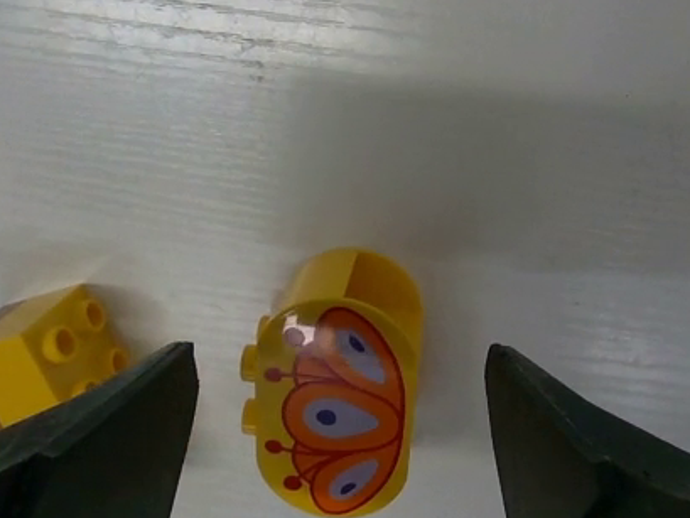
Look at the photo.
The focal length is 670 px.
1. Fingertips to the lego at pixel (x=333, y=363): how far? Answer in metres. Leave out the unit.
0.002
